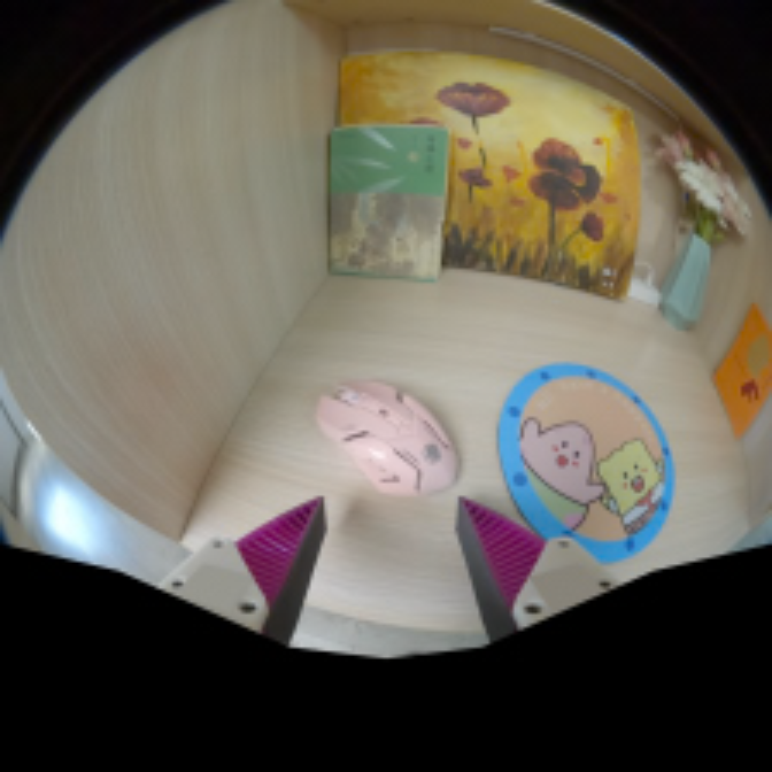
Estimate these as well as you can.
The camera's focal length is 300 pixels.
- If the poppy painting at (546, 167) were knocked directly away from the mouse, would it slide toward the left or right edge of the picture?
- Right
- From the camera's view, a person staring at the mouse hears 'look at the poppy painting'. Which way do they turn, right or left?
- Right
